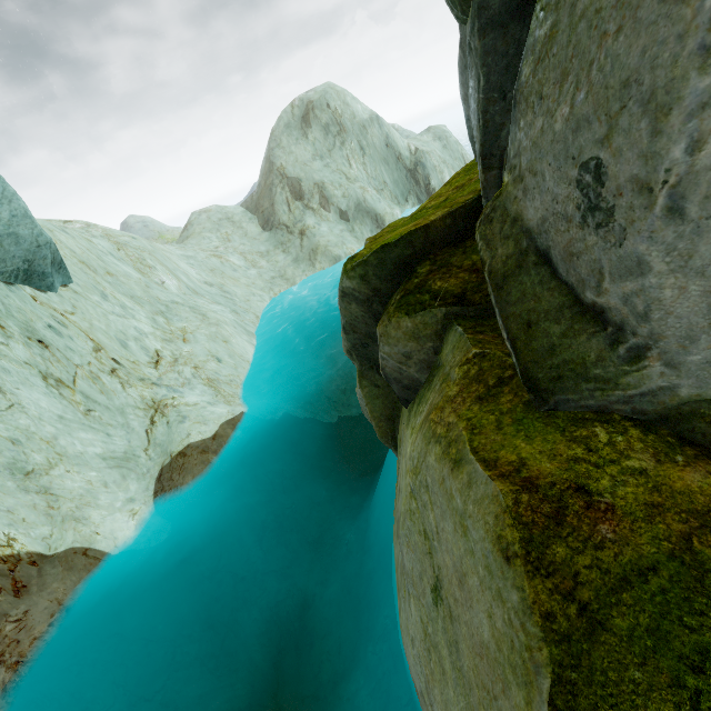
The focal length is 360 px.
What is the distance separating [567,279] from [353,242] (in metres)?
30.6

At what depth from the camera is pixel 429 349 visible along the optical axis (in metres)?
5.85

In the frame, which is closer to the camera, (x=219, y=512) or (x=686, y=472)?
(x=686, y=472)

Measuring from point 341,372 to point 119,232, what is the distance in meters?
16.1

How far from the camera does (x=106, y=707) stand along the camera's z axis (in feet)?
31.2

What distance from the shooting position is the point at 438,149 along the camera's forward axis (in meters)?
40.2

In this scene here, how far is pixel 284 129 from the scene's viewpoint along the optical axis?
34.7 meters

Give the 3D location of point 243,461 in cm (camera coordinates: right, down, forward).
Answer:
(-462, 439, 1472)

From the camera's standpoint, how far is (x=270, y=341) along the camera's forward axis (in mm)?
24266

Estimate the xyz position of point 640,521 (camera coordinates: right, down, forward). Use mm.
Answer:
(1802, 1050, 2248)

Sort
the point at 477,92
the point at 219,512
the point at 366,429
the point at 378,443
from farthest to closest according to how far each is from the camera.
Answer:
the point at 366,429
the point at 378,443
the point at 219,512
the point at 477,92

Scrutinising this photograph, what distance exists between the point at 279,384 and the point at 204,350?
443 cm

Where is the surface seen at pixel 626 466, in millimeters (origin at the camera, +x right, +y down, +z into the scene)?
(1880, 768, 2471)

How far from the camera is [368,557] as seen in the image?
444 inches

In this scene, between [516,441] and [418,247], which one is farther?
[418,247]

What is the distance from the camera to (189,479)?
13438mm

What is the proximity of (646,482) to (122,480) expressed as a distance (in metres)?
15.8

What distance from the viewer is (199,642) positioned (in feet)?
36.0

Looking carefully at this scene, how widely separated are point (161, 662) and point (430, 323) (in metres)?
12.7

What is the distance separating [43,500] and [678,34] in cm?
1673

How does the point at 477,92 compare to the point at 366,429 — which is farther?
the point at 366,429

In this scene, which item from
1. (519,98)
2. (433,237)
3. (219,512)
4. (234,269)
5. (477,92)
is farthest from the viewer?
(234,269)

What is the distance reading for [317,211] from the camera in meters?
32.7
